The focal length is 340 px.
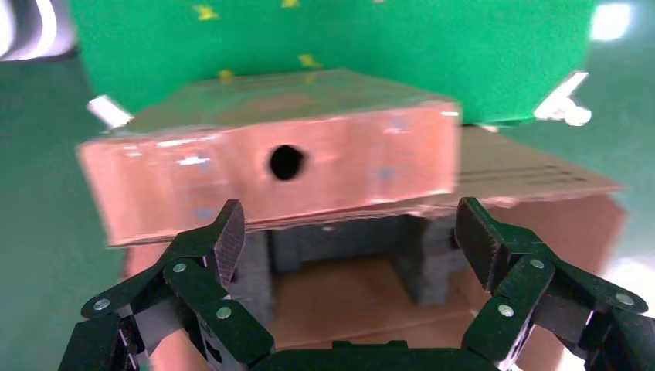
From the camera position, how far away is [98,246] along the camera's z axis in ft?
1.60

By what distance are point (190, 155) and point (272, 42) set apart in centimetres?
27.2

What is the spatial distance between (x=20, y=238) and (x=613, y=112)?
858 millimetres

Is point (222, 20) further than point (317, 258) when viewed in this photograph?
No

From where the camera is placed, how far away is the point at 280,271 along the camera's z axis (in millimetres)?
523

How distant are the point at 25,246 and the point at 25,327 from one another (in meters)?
0.16

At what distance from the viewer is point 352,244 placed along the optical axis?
1.741 feet

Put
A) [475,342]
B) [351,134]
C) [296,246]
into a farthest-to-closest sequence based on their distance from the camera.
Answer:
[296,246] > [351,134] > [475,342]

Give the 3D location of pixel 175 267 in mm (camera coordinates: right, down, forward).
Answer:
(-47, 24, 102)

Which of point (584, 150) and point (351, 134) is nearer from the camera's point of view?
point (351, 134)

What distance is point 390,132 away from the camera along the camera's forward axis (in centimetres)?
18.1

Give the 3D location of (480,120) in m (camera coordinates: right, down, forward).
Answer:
(0.207, -0.095, 0.459)

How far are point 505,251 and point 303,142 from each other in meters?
0.11

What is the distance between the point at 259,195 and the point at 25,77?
15.73 inches

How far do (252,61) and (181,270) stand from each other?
351mm

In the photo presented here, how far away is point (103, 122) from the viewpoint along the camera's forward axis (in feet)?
1.37

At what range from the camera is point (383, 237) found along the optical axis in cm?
53.1

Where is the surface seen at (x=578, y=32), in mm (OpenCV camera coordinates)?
(316, -200, 424)

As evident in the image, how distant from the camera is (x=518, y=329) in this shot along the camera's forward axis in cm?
7.5

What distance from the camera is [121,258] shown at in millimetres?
497

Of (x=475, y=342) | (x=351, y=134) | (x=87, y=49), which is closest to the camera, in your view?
(x=475, y=342)

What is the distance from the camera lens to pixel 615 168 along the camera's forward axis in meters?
0.51
